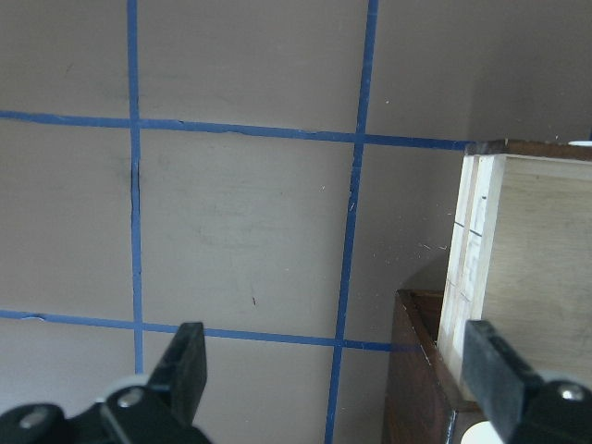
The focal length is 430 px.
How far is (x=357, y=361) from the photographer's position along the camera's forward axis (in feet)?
1.682

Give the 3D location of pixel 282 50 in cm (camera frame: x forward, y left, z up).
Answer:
(43.8, 2.1, 17.3)

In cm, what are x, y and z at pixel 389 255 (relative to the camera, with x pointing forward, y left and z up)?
(48.1, -9.6, -3.8)

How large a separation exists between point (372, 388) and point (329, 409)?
5.9cm

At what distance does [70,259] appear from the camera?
501mm

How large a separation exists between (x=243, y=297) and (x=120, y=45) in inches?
11.80

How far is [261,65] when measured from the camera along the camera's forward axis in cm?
44.2

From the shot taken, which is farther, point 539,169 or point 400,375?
point 400,375

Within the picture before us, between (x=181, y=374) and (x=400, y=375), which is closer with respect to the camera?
(x=181, y=374)

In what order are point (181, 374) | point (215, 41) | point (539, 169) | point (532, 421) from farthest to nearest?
point (215, 41) > point (539, 169) > point (181, 374) > point (532, 421)

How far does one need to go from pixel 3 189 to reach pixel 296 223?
1.092 ft

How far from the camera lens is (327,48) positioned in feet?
1.428

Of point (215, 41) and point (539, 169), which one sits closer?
point (539, 169)

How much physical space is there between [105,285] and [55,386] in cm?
15.8

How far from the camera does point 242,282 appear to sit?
0.497 m

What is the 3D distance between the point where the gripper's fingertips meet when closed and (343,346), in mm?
369

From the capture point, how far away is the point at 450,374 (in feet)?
1.088

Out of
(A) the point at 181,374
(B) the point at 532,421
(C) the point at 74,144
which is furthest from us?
(C) the point at 74,144

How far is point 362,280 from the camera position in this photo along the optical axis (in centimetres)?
48.9

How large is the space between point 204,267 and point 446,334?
27.2 cm

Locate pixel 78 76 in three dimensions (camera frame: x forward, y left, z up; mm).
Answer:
(453, 237, 152)

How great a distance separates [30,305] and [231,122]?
330 millimetres

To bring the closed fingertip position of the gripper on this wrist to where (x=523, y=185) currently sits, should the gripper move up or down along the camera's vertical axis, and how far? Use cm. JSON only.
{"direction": "up", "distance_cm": 6.7}

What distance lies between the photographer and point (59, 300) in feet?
1.683

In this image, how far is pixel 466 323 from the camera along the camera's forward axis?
141 millimetres

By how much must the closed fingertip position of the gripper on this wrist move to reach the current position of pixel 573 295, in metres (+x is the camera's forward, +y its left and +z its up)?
(0.191, -0.208, -0.022)

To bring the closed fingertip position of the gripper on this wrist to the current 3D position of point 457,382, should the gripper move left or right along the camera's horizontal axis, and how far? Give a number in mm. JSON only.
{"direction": "right", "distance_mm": 103}
